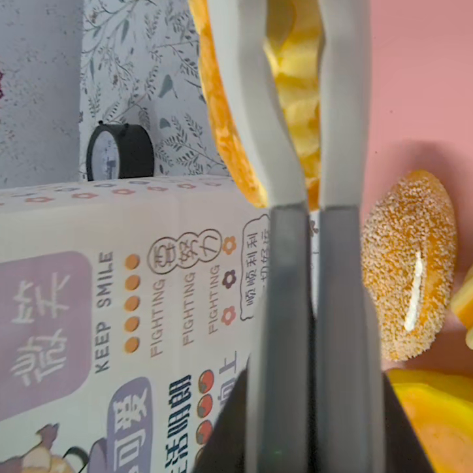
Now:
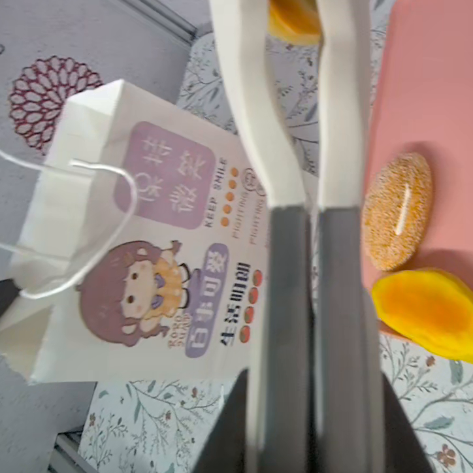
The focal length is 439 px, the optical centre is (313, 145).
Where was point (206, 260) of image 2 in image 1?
[111, 420]
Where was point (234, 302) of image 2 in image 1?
[176, 435]
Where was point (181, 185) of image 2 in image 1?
[32, 340]
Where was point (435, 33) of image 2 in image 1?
out of view
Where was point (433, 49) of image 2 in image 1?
out of view
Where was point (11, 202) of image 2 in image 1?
out of view
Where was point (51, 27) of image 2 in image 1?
out of view
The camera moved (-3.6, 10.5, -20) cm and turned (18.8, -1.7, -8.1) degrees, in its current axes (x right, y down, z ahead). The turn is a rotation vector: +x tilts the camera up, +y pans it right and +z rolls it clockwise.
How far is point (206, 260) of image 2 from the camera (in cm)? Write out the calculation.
In image 1: (111, 420)
Lens distortion: small, but non-square pixels can throw off triangulation
Estimated depth ≈ 39.6 cm
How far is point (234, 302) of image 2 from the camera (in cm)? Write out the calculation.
In image 1: (176, 435)
Lens distortion: small, but non-square pixels can throw off triangulation
Estimated depth ≈ 41.7 cm
